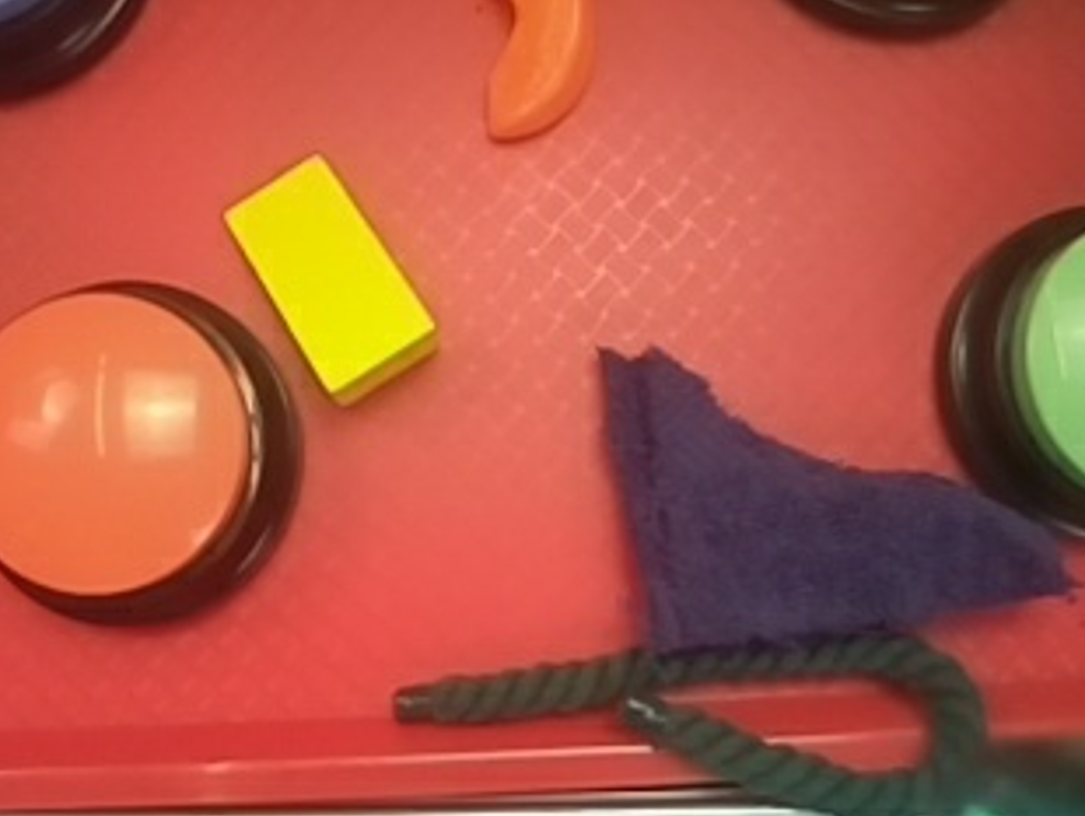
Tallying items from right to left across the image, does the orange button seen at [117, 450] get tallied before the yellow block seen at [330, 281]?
no
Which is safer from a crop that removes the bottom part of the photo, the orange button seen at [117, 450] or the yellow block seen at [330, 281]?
the yellow block
